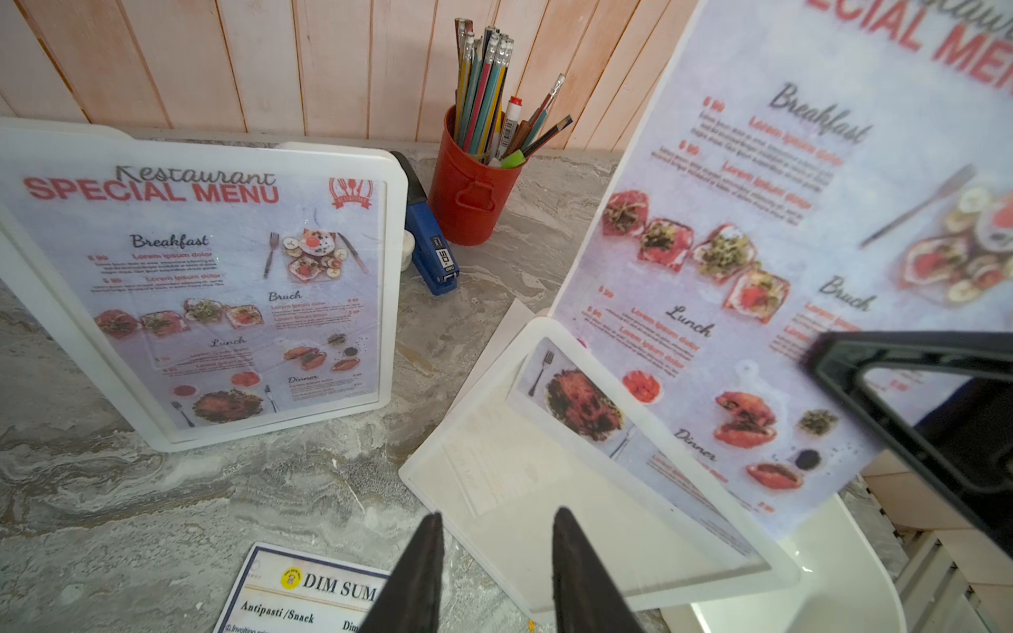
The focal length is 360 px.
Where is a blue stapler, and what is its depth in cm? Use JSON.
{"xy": [430, 256], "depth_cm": 37.3}
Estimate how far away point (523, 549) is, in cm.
25.2
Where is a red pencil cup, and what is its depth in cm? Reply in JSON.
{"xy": [469, 192], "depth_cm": 36.8}
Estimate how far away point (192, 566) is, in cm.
24.1
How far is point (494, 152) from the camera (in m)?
0.391
